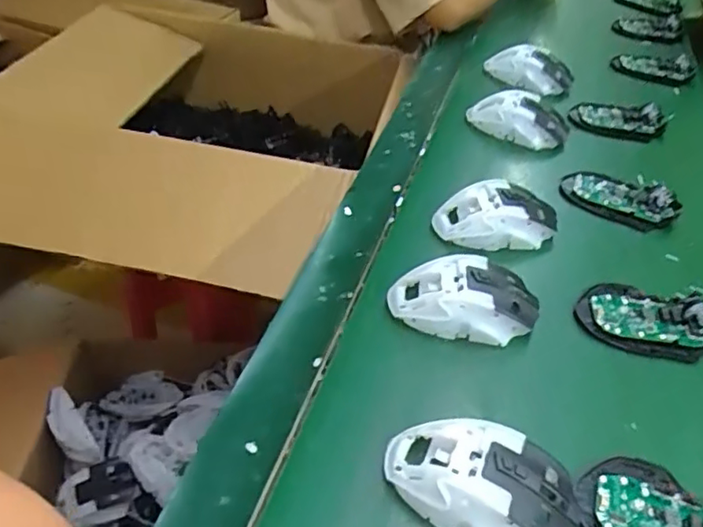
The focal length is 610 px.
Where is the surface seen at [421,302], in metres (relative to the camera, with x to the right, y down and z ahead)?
(0.054, 0.030, 0.463)

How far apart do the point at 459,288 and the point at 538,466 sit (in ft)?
0.483

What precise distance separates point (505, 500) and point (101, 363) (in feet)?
2.472

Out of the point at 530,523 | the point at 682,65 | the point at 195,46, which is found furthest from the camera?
the point at 195,46

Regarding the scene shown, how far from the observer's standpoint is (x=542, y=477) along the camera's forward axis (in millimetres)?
357

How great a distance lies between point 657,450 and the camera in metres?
0.413

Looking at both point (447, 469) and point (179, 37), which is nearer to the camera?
point (447, 469)

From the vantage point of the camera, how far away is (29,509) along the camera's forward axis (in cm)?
29.5

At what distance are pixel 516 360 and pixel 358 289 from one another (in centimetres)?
13.6

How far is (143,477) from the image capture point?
28.78 inches

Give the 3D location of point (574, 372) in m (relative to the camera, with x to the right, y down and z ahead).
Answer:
(0.168, 0.082, 0.450)

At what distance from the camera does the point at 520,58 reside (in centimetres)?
77.5

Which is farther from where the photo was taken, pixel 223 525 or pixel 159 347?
pixel 159 347

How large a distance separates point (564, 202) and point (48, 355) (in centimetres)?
77.5

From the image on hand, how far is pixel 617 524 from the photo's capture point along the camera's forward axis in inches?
14.04

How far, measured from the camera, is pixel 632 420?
0.427 meters

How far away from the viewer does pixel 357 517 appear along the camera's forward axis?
0.376 metres

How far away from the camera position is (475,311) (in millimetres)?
457

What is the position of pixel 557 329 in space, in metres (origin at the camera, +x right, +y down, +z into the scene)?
(0.164, 0.053, 0.475)

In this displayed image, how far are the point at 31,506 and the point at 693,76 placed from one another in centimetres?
93.6

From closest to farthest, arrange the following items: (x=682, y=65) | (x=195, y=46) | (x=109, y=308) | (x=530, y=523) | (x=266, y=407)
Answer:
(x=530, y=523) < (x=266, y=407) < (x=682, y=65) < (x=195, y=46) < (x=109, y=308)

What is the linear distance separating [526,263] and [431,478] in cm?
25.1

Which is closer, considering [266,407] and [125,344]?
[266,407]
